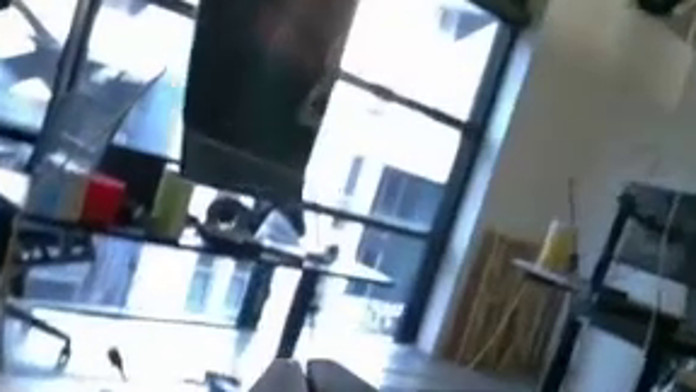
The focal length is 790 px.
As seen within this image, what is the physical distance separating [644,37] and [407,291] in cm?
230.7

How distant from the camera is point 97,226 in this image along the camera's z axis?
2.35 metres

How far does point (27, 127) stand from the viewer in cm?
347.9

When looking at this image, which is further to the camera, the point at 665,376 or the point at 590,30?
the point at 590,30

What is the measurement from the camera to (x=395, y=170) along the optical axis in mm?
5157

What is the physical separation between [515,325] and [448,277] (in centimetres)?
65.8

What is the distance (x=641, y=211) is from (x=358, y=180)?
6.580 ft

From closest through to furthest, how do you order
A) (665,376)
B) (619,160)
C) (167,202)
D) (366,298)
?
1. (167,202)
2. (665,376)
3. (366,298)
4. (619,160)

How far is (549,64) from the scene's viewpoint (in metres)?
5.29

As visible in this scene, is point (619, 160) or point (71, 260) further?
point (619, 160)

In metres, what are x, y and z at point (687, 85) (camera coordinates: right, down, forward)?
(2.247, -0.723, 5.656)

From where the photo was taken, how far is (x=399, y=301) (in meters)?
5.37

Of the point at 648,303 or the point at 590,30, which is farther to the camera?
the point at 590,30

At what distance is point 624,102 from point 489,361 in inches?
77.60

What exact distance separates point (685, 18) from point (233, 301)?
3570mm

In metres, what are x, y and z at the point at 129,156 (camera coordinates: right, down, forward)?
(-0.740, -0.134, 2.580)

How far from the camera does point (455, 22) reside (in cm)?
519.4

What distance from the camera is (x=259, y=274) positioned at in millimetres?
4430

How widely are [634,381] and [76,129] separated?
2409 millimetres

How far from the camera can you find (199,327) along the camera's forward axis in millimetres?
4243

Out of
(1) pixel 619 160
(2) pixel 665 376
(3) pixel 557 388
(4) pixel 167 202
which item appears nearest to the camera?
(4) pixel 167 202

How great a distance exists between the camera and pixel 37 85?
347.5 cm

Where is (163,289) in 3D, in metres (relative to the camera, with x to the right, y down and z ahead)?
(-0.995, 0.499, 4.087)
